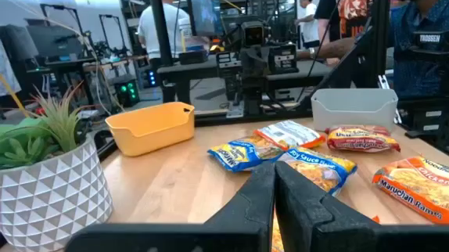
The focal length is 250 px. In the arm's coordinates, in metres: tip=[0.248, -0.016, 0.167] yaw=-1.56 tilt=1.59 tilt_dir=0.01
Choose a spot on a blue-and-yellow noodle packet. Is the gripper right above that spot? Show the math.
Blue-and-yellow noodle packet: pixel (327, 169)
Where the gripper would land: below the picture
Error right in the picture ~ 0.088 m
Error up in the picture ~ 0.243 m
Picture right, in the arm's axes = (cos(yaw), sin(yaw)) = (cos(-1.56), sin(-1.56)) = (0.011, -1.000)
Picture up, in the arm's axes = (-sin(yaw), cos(yaw)) = (1.000, 0.011)
Move = error right * picture right + error up * picture up = 0.088 * (0.011, -1.000) + 0.243 * (1.000, 0.011) = (0.244, -0.085) m
Goal = tip + move = (0.248, -0.016) + (0.244, -0.085) = (0.492, -0.101) m
Distance to move = sqrt(0.244**2 + (-0.085)**2) = 0.258 m
Lined up (within 0.02 m)? 0.258 >= 0.02, so no
